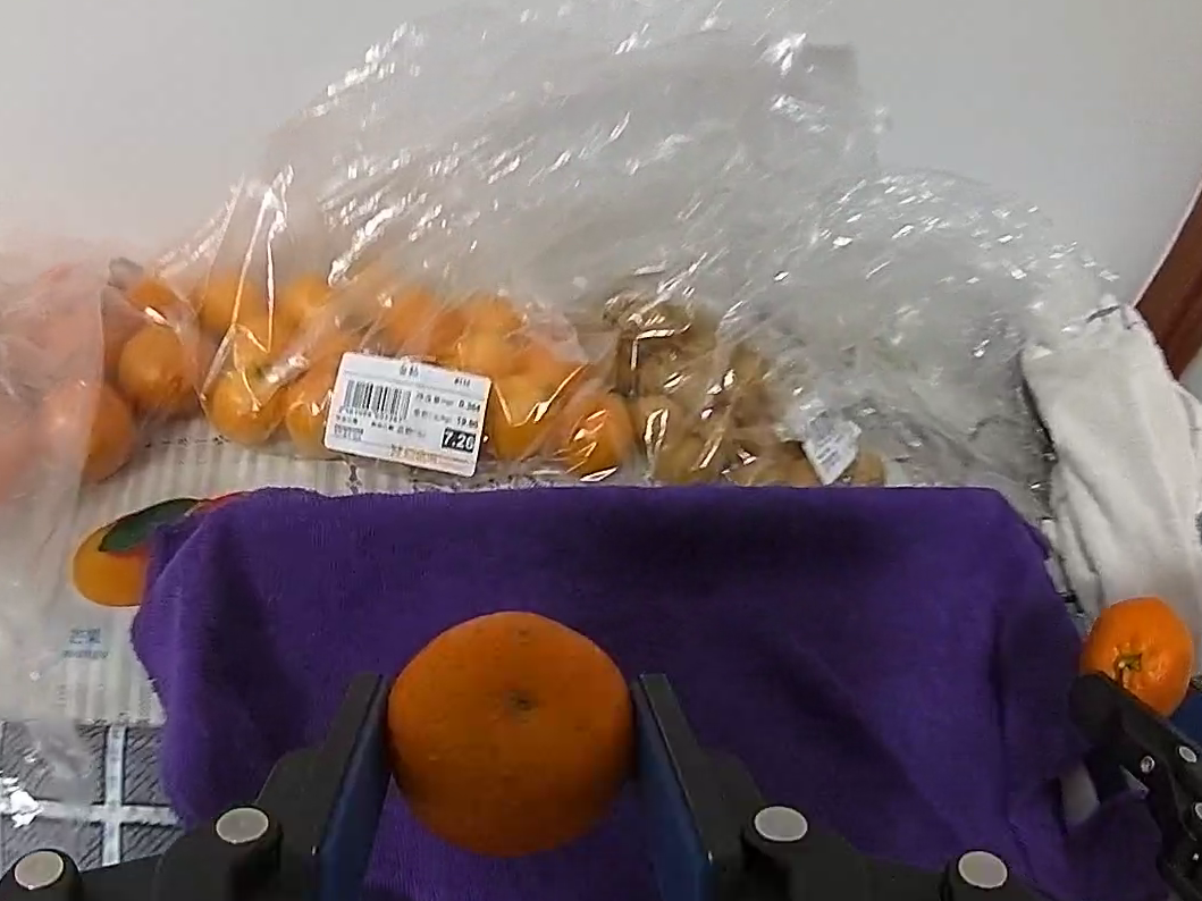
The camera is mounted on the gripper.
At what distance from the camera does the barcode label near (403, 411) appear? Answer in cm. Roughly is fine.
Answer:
25 cm
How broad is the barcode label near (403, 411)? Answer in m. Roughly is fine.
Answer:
0.04 m
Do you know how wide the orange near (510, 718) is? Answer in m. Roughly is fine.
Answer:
0.04 m
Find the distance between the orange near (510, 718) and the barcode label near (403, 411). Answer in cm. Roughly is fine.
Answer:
17 cm
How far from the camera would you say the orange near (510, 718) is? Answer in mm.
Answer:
101 mm
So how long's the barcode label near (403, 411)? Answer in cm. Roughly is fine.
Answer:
6 cm
